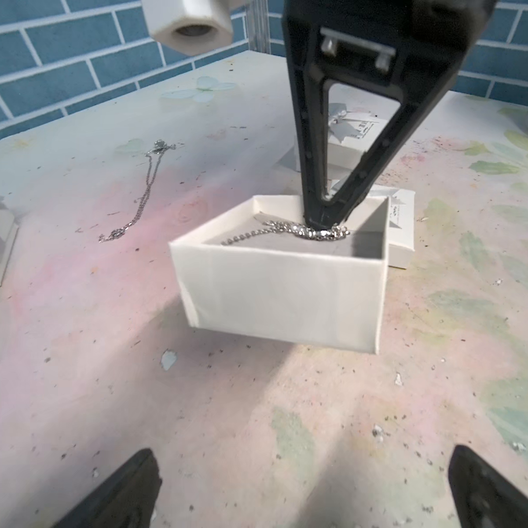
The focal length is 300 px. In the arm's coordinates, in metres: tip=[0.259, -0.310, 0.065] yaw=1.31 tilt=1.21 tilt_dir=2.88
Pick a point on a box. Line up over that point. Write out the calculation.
Box: at (287, 293)
Spot straight below the gripper: (301, 488)
Error right in the picture ≈ -0.005 m
Error up in the picture ≈ 0.029 m
Picture right, in the arm's axes = (cos(yaw), sin(yaw)) = (cos(1.31), sin(1.31)) = (0.258, 0.966)
Picture up, in the arm's axes = (-sin(yaw), cos(yaw)) = (-0.966, 0.258)
Move = error right × picture right + error up × picture up = -0.005 × (0.258, 0.966) + 0.029 × (-0.966, 0.258) = (-0.029, 0.003) m
New position = tip + move = (0.259, -0.310) + (-0.029, 0.003) = (0.230, -0.307) m
Distance to move = √((-0.029)² + 0.003²) = 0.029 m
Lined up already (within 0.02 m)? 0.029 ≥ 0.02, so no
